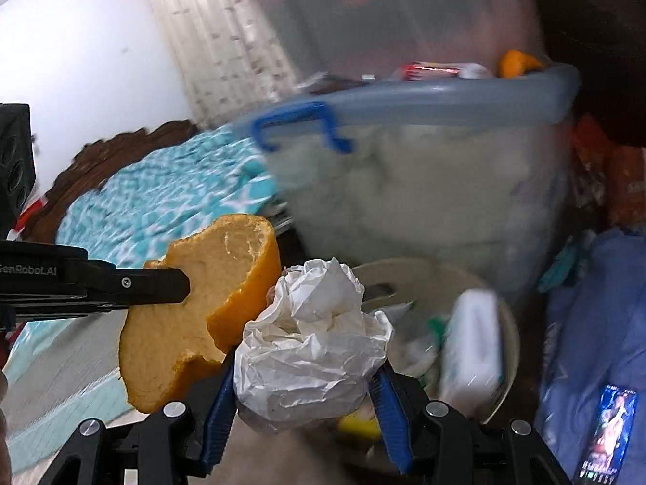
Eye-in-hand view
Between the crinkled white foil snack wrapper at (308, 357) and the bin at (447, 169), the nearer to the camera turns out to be the crinkled white foil snack wrapper.
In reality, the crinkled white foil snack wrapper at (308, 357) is 4.8 centimetres wide.
